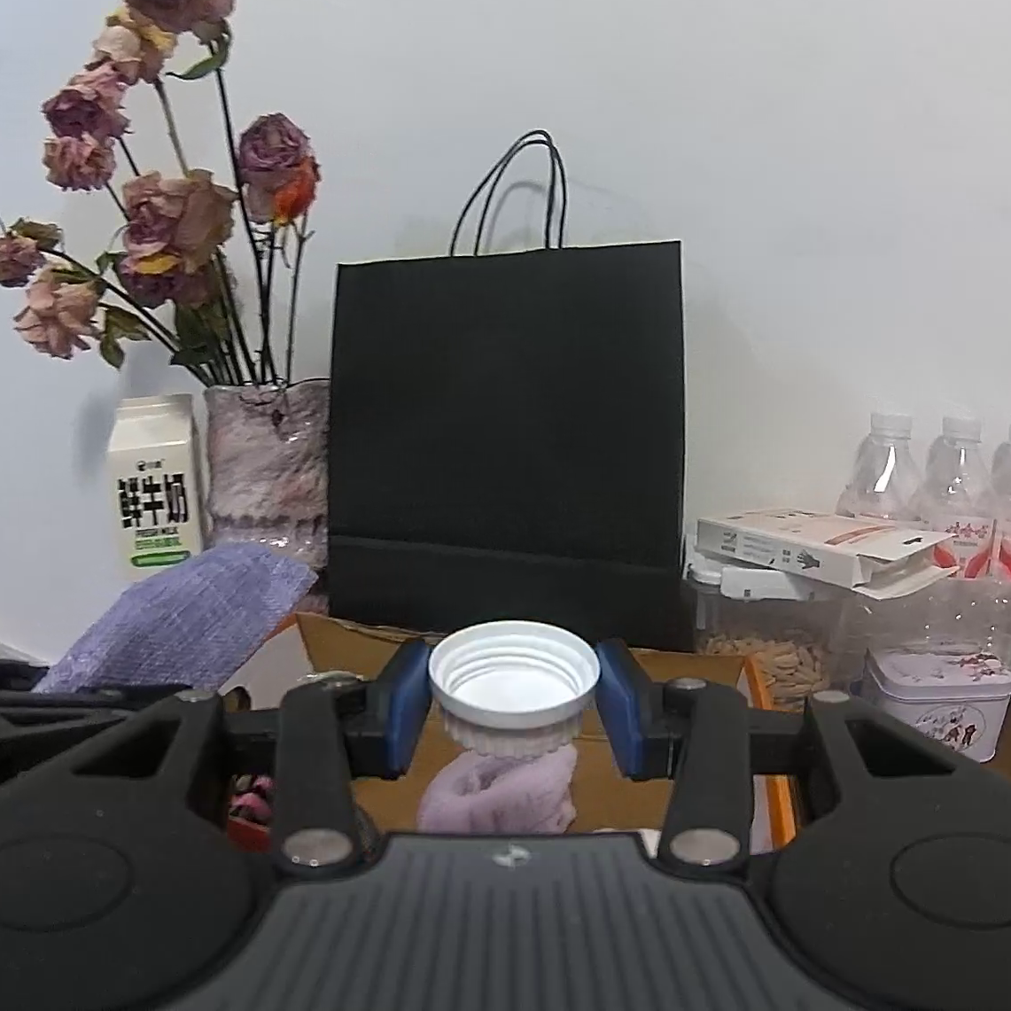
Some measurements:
Check this for me: is the ribbed white plastic lid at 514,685 narrower than 1cm?
(A) Yes (B) No
-> B
Is the ribbed white plastic lid supposed to come closer to the camera or go farther from the camera to get to the white carton at 155,440?
(A) closer (B) farther
-> B
Image-space vertical direction of the ribbed white plastic lid relative to the white carton at 155,440: up or down?
(A) down (B) up
-> A
quick one: does the white carton at 155,440 move right or left to get to the ribbed white plastic lid?
(A) right (B) left
-> A
